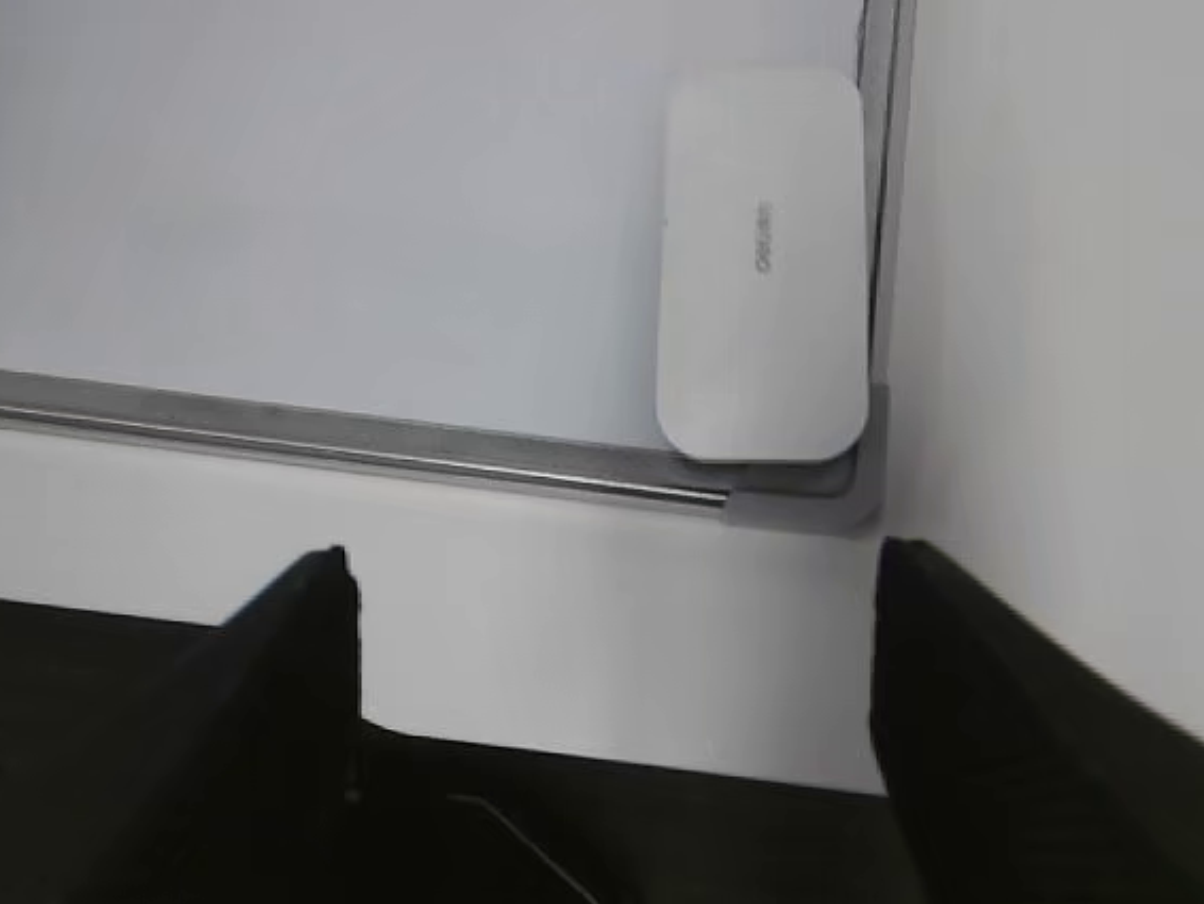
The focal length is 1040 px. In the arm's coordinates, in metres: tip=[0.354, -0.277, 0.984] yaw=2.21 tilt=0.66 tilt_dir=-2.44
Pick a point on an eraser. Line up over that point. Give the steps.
Eraser: pixel (762, 258)
Spot straight below the gripper: (633, 630)
Error right in the picture ≈ 0.041 m
Error up in the picture ≈ 0.107 m
Picture right, in the arm's axes = (cos(yaw), sin(yaw)) = (cos(2.21), sin(2.21)) = (-0.597, 0.803)
Picture up, in the arm's axes = (-sin(yaw), cos(yaw)) = (-0.803, -0.597)
Move = error right · picture right + error up · picture up = 0.041 · (-0.597, 0.803) + 0.107 · (-0.803, -0.597) = (-0.110, -0.031) m
Goal = tip + move = (0.354, -0.277) + (-0.110, -0.031) = (0.244, -0.308) m
Length of the move = √((-0.110)² + (-0.031)²) = 0.114 m
Lined up before moving (within 0.02 m)? 0.114 ≥ 0.02, so no
